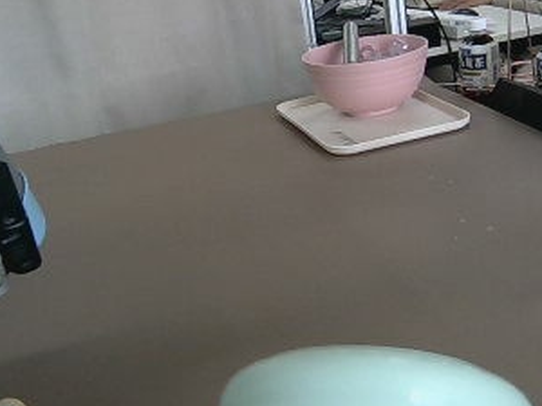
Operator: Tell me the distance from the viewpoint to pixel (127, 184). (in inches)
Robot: Approximately 45.6 inches
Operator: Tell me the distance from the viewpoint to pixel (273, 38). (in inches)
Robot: Approximately 79.8 inches
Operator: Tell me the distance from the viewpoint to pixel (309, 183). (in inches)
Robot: Approximately 41.5 inches
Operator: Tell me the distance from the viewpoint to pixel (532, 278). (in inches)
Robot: Approximately 29.1 inches
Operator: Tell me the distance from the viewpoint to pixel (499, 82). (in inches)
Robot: Approximately 47.5 inches
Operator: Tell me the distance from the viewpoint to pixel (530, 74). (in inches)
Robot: Approximately 52.0 inches
